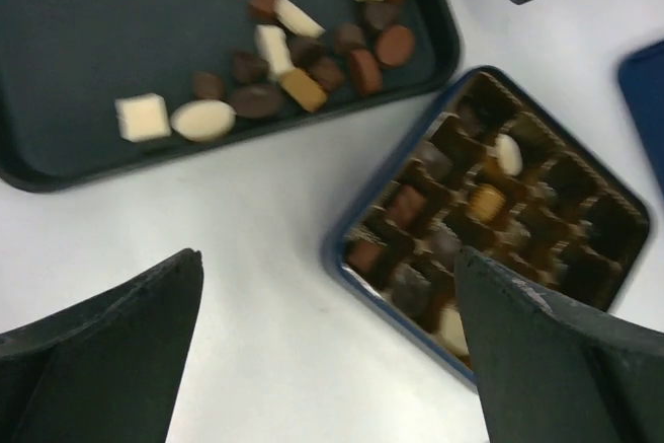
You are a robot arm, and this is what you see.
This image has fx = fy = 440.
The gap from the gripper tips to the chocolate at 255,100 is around 189 mm.
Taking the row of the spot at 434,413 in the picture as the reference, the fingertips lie above it.
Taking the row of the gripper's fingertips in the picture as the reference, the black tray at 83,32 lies above it.
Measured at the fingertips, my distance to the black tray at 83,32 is 272 mm.
